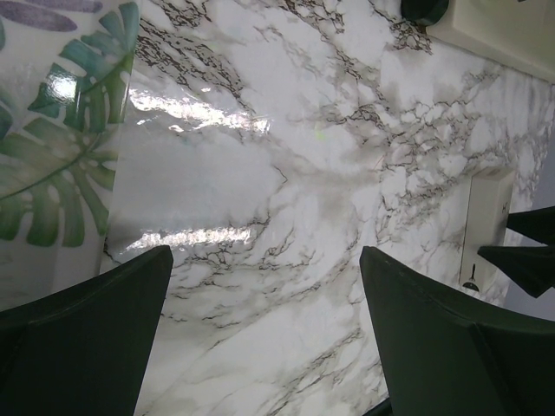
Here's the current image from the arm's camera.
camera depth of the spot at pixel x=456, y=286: 488mm
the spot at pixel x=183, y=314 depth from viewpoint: 187mm
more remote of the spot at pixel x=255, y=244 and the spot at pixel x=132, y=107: the spot at pixel x=255, y=244
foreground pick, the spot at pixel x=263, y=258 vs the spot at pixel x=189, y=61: the spot at pixel x=189, y=61
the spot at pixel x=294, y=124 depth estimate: 209mm
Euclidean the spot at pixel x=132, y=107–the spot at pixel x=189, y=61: 35mm
